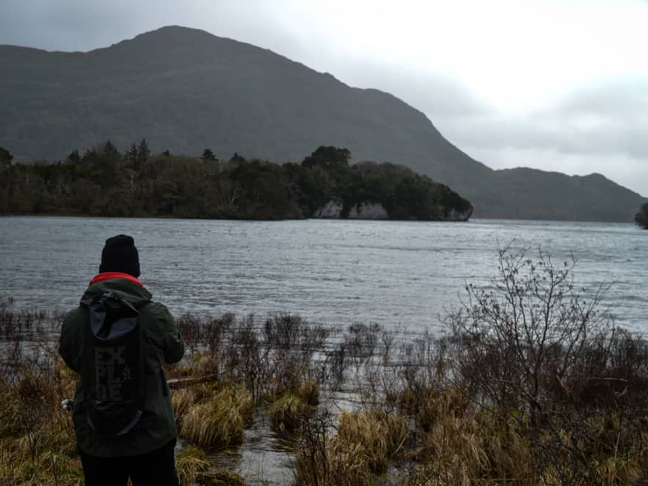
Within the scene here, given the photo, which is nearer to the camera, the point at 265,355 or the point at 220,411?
the point at 220,411

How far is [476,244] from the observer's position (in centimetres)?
7801

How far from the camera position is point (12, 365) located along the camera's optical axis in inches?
413

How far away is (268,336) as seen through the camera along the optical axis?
51.0 ft

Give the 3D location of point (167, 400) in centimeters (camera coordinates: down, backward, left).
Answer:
(101, -399, 101)

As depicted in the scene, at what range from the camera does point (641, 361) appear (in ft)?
40.2

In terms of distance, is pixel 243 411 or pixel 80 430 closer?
pixel 80 430

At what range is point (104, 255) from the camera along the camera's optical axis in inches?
157

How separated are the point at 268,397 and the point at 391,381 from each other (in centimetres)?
225

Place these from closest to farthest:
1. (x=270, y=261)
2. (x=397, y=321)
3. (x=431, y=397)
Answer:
1. (x=431, y=397)
2. (x=397, y=321)
3. (x=270, y=261)

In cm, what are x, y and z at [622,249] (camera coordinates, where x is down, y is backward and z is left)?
(79, -7315, -3530)

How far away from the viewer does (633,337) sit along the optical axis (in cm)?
1899

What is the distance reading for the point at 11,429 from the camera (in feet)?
24.4

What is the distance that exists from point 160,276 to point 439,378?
79.5 feet

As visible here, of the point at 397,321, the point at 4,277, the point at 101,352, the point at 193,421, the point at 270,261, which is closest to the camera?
the point at 101,352

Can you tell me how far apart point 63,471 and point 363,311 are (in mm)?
16947

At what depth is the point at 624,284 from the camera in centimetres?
3570

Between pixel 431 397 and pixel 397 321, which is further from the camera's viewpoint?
pixel 397 321

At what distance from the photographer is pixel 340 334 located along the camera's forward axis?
56.9 ft

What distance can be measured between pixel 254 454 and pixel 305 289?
21620 millimetres

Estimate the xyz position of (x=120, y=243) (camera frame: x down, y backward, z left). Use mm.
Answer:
(5, -4035, 1328)

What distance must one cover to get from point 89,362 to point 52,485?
2.72 metres

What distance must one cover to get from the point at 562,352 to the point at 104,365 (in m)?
10.6
